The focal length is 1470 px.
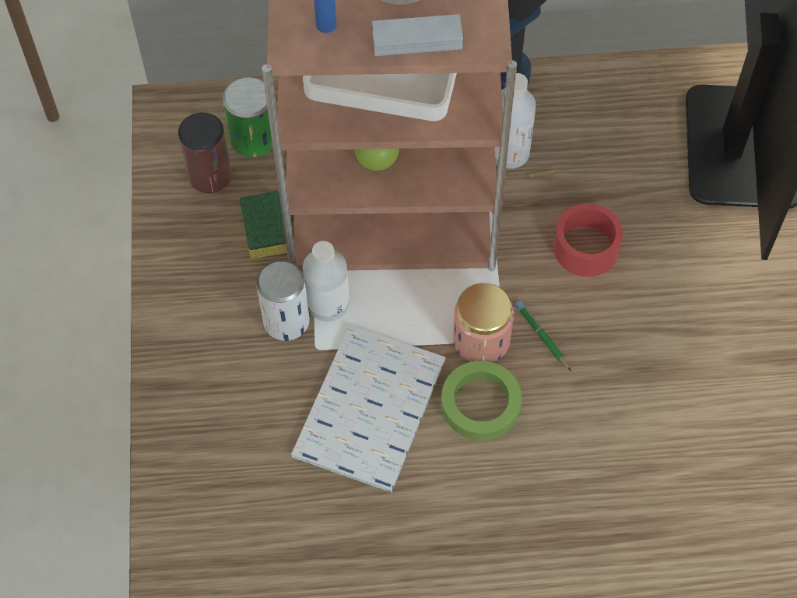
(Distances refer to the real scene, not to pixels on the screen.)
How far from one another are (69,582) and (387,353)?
99.7 centimetres

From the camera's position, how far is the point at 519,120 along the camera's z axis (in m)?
2.134

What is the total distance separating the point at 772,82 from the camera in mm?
2049

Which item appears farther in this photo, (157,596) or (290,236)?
(290,236)

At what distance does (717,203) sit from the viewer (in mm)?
2203

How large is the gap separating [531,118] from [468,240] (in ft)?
0.656

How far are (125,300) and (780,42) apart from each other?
1.532 m

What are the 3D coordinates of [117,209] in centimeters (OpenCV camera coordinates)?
(-60.0, -19.0, 313.6)

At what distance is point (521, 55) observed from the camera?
88.90 inches

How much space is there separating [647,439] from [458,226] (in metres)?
0.421

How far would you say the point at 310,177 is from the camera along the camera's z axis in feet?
6.666

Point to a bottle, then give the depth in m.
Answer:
(326, 283), 2.023 m

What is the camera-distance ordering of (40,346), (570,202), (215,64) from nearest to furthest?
(570,202), (215,64), (40,346)

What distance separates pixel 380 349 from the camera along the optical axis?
2.082m

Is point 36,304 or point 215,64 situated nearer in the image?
point 215,64

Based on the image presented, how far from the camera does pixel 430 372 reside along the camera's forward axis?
2.064 metres

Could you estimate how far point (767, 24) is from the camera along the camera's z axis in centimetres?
201.9

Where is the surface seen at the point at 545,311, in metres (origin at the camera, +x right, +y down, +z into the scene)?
(0.213, 0.017, 2.122)
